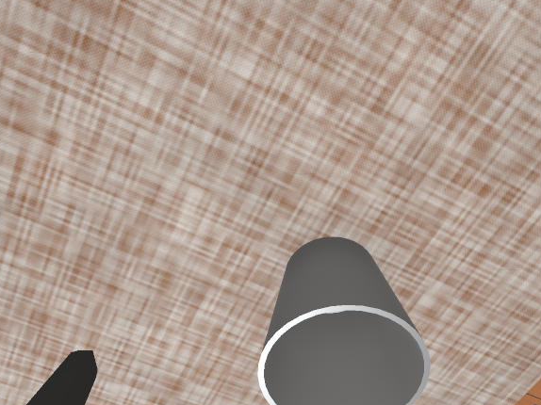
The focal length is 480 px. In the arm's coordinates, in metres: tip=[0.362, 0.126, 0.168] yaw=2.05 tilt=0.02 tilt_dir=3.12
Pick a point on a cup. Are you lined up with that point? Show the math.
Cup: at (340, 347)
Spot straight below the gripper: (308, 122)
Gap right in the picture ≈ 0.022 m
Gap up in the picture ≈ -0.136 m
Picture right, in the arm's axes = (cos(yaw), sin(yaw)) = (cos(2.05), sin(2.05)) = (-0.461, 0.887)
Picture up, in the arm's axes = (-sin(yaw), cos(yaw)) = (-0.887, -0.461)
Move = gap right × picture right + gap up × picture up = 0.022 × (-0.461, 0.887) + (-0.136) × (-0.887, -0.461) = (0.110, 0.082) m
Target = tip + move = (0.362, 0.126) + (0.110, 0.082) = (0.472, 0.208) m
Distance to move = √(0.110² + 0.082²) = 0.137 m
Lined up (within 0.02 m)? 0.137 ≥ 0.02, so no
